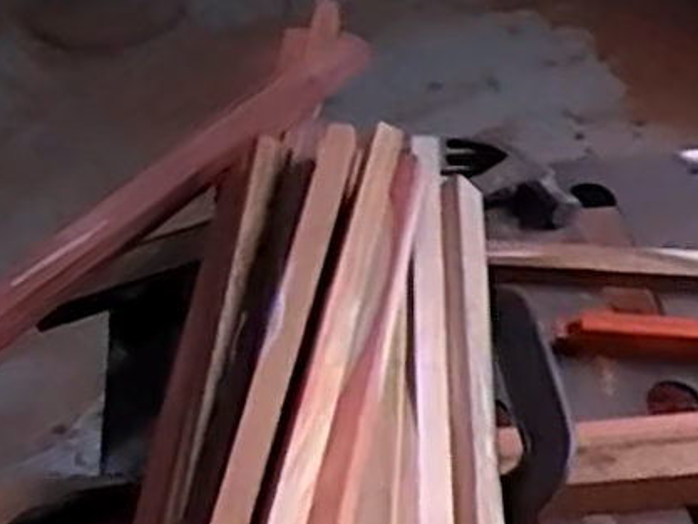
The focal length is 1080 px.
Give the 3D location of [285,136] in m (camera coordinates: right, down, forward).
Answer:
(-0.053, -0.104, 0.904)

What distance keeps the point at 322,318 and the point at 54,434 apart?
1255 millimetres

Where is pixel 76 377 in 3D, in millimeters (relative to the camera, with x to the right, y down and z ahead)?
(-449, 189, 1746)

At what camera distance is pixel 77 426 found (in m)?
1.773

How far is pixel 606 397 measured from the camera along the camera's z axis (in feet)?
2.715

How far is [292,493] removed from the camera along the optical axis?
1.877 ft

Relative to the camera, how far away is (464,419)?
712mm

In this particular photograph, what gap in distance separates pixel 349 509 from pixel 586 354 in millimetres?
325

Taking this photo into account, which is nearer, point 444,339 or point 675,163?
point 444,339

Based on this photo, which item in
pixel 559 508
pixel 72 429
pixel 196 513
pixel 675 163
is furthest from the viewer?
pixel 72 429

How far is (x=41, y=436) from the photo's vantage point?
1.799m

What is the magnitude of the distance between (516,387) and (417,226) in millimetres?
134

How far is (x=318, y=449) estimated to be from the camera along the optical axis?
59.7 cm

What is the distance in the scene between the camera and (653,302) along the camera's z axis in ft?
2.938

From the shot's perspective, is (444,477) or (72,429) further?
(72,429)

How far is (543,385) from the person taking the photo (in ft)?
2.379

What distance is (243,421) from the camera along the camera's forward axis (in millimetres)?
616

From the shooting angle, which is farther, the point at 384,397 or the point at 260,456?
the point at 384,397

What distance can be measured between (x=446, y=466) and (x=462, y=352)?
98 mm

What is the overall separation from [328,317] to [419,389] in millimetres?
80

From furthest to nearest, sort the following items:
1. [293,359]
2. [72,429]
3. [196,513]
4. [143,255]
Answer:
[72,429] > [143,255] > [293,359] > [196,513]

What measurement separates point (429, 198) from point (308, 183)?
0.304 feet

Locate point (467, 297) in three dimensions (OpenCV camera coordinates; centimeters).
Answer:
(8.5, 2.5, 77.9)
